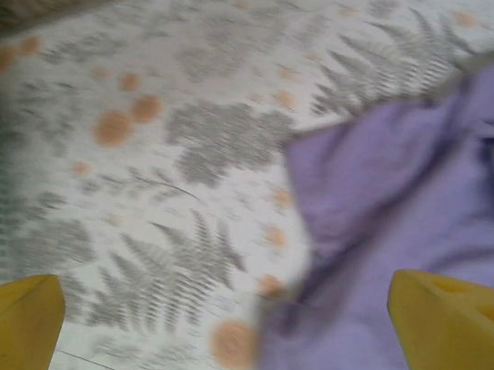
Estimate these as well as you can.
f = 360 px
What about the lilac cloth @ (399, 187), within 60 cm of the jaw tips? yes
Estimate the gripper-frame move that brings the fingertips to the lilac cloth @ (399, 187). 15.5 cm to the right, 8.4 cm down, 19.4 cm forward
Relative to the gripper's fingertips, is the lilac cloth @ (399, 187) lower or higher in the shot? higher
